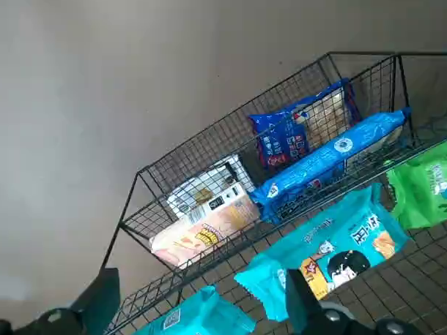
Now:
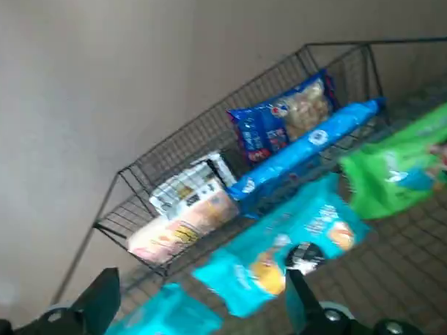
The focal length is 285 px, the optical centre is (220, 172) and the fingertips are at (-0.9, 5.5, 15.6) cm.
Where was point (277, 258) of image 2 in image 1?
[321, 264]
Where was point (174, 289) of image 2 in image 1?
[211, 291]
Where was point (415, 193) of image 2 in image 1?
out of view
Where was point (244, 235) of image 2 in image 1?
[283, 240]
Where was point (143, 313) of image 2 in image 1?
[180, 314]
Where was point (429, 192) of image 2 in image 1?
out of view
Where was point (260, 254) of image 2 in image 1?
[303, 260]
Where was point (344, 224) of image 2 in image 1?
[386, 234]
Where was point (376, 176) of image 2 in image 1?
[421, 187]
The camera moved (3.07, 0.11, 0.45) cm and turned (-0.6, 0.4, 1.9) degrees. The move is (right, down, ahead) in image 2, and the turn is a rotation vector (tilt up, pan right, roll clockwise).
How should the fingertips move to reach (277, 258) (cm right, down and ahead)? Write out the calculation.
Same point in image 1: (321, 264)
Lens distortion: small
Without the rotation = (321, 264) rotated by (0.6, -0.4, -1.9) degrees = (321, 257)
Disparity in x = 321 - 277 = 44 px
Pixels from centre = 321 - 220 = 101 px
Depth = (focal length * move right - pixels from centre * move ahead) / disparity = (285 * 3.07 - 101 * 0.45) / 44 = (874.95 - 45.45) / 44 = 829.5 / 44 = 18.9 cm
Right of the camera = (x - centre x) * depth / focal length = (277 - 220) * 18.9 / 285 = 3.8 cm
Down from the camera = (y - centre y) * depth / focal length = (258 - 172) * 18.9 / 285 = 5.7 cm
Offset = (right, down, depth) - fingertips = (3.8, 5.7, 18.9) - (-0.9, 5.5, 15.6) = (4.7, 0.2, 3.3) cm
Between the fingers? no
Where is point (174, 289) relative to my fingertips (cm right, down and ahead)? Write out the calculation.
Same point in image 1: (211, 291)
Lens distortion: small
Without the rotation = (211, 291) rotated by (0.6, -0.4, -1.9) degrees = (213, 288)
Disparity in x = 213 - 174 = 39 px
Pixels from centre = 213 - 220 = -7 px
Depth = (focal length * move right - pixels from centre * move ahead) / disparity = (285 * 3.07 - (-7) * 0.45) / 39 = (874.95 - (-3.15)) / 39 = 878.1 / 39 = 22.5 cm
Right of the camera = (x - centre x) * depth / focal length = (174 - 220) * 22.5 / 285 = -3.6 cm
Down from the camera = (y - centre y) * depth / focal length = (289 - 172) * 22.5 / 285 = 9.2 cm
Offset = (right, down, depth) - fingertips = (-3.6, 9.2, 22.5) - (-0.9, 5.5, 15.6) = (-2.7, 3.7, 6.9) cm
Between the fingers? no
